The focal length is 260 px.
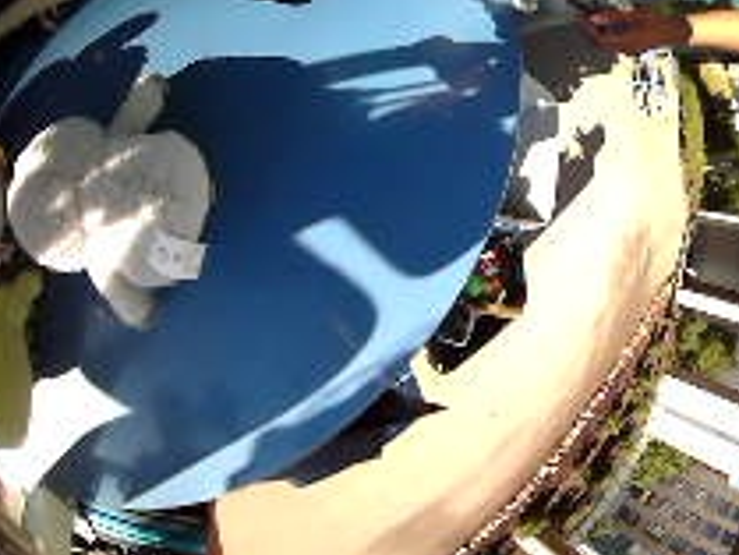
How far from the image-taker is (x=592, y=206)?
1.818 meters

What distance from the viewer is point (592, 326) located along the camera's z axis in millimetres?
2356

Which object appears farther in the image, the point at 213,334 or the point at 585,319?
the point at 585,319

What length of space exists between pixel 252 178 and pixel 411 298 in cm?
17.7

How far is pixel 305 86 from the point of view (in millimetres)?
174

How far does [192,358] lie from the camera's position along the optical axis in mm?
189

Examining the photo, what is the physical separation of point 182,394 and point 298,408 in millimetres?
107

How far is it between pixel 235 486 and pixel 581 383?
3911 mm

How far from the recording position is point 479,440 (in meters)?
1.833

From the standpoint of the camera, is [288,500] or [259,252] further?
[288,500]

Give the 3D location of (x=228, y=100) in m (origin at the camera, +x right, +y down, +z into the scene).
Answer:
(-0.103, -0.124, 0.155)

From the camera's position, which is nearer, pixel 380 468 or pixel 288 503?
pixel 288 503

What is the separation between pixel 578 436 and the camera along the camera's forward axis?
3.177 meters

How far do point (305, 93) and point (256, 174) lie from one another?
0.239ft

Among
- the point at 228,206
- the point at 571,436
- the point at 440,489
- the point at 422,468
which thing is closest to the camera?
the point at 228,206

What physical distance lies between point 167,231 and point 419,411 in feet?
1.521

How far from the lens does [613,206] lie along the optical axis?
202.5cm

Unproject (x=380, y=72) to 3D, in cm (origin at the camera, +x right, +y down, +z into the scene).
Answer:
(0.6, -17.4, 19.2)

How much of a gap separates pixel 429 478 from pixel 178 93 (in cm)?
233.1

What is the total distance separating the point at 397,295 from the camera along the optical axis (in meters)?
0.254

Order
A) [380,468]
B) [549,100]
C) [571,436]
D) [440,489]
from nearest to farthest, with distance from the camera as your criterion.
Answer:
[549,100]
[380,468]
[440,489]
[571,436]

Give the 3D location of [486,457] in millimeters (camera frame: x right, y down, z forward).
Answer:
(1015, 1636, 1988)

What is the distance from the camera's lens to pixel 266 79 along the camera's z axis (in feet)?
0.530
